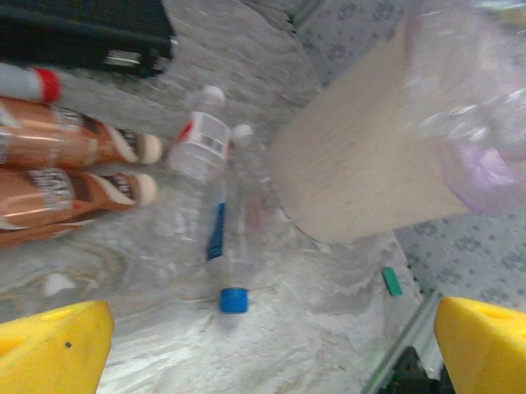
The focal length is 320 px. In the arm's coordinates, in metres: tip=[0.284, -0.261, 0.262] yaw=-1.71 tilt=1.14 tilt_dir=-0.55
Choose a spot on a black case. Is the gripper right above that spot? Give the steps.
Black case: at (121, 36)
Where the gripper would land: (74, 361)
Error right in the picture ≈ -0.055 m (measured parallel to the ground, though from here the point appears right of the landing spot)
Error up in the picture ≈ 0.297 m
Picture right, in the arm's axes = (cos(yaw), sin(yaw)) = (cos(-1.71), sin(-1.71)) = (-0.139, -0.990)
Picture up, in the arm's axes = (-sin(yaw), cos(yaw)) = (0.990, -0.139)
Move = error right × picture right + error up × picture up = -0.055 × (-0.139, -0.990) + 0.297 × (0.990, -0.139) = (0.302, 0.013) m
New position = tip + move = (0.284, -0.261) + (0.302, 0.013) = (0.586, -0.248) m
Length of the move = √(0.302² + 0.013²) = 0.302 m
Lined up (within 0.02 m)? 0.302 ≥ 0.02, so no
